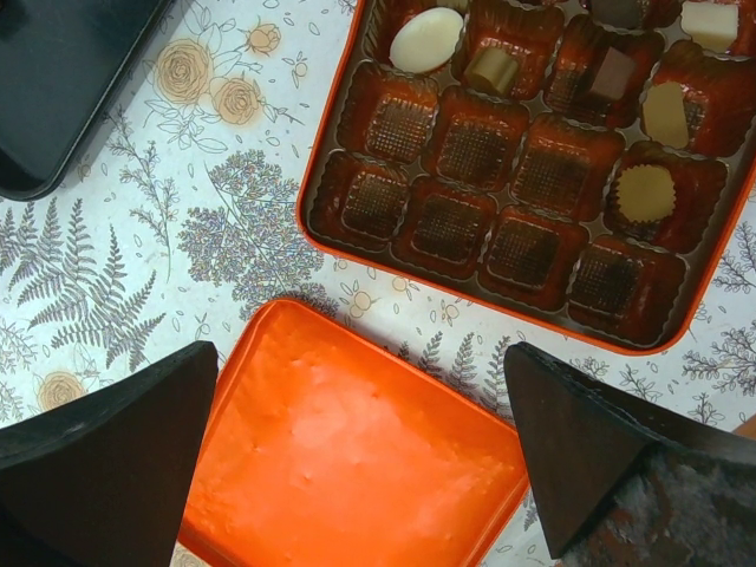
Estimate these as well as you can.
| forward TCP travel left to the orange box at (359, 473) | 3 cm |
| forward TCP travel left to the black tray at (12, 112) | 23 cm |
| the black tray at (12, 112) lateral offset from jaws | left by 24 cm |
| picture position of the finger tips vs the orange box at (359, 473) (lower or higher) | higher |
